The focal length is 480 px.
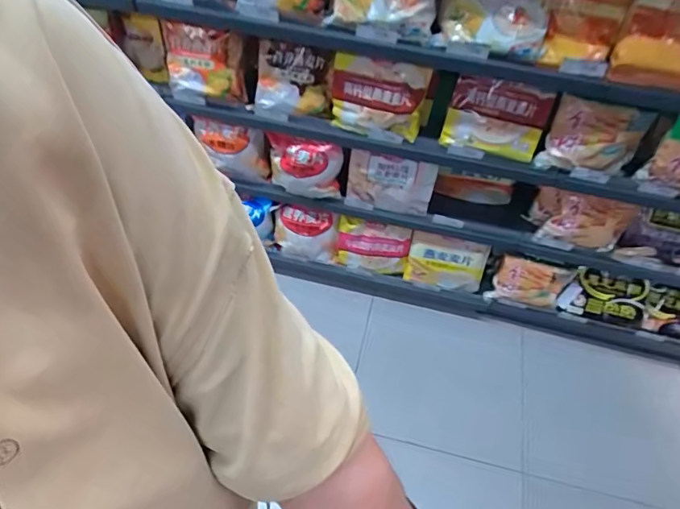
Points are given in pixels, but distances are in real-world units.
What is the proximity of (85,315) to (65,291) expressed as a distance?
0.014 metres

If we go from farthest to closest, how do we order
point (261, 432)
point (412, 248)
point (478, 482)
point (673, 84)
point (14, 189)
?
point (412, 248) > point (478, 482) > point (673, 84) > point (261, 432) > point (14, 189)

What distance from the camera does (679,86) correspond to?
3.837 feet

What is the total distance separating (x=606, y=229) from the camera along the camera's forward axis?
61.49 inches

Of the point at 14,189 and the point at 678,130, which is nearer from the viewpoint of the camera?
the point at 14,189

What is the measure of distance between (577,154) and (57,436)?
1435 mm

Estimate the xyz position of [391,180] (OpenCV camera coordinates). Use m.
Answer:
(0.168, -0.242, 1.583)

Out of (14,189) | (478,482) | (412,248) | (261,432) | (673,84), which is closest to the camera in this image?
(14,189)

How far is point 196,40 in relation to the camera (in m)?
1.365

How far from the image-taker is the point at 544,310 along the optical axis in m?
1.833

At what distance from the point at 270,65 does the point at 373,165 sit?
436 millimetres

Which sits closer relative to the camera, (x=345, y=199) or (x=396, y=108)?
(x=396, y=108)

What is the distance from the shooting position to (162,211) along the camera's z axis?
22.0 cm

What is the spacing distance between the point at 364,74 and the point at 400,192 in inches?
16.40

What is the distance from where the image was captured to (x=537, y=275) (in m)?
1.723

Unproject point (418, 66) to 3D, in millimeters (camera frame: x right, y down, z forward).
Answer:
(207, -497, 1272)

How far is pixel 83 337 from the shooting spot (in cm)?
20.9

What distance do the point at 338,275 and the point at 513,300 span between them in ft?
2.240

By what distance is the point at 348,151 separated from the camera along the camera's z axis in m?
1.517

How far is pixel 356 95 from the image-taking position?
137.6 centimetres

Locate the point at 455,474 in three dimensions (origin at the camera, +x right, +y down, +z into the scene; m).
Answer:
(0.393, 0.750, 1.640)

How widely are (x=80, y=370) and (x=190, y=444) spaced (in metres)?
0.107

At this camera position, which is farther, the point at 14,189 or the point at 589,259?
the point at 589,259
